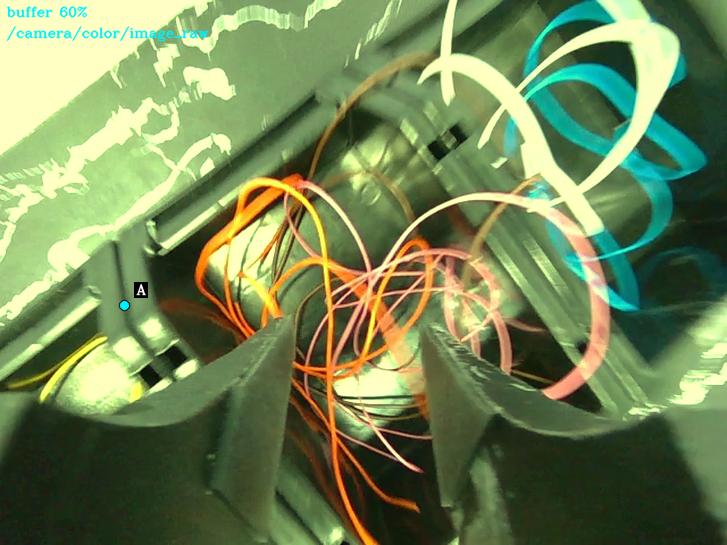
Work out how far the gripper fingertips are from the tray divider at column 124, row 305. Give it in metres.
0.081 m
